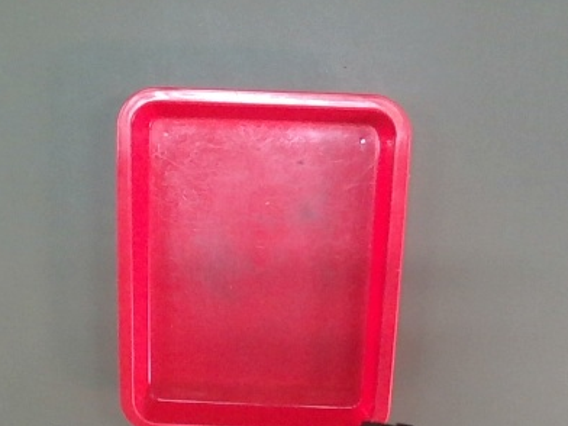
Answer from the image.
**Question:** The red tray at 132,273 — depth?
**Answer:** 52.5 cm.

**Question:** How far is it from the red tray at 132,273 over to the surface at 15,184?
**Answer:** 14.7 cm.

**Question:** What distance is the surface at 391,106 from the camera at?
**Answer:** 50.9 cm.

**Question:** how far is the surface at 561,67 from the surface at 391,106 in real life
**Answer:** 16.7 cm.

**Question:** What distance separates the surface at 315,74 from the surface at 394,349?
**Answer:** 27.0 cm.

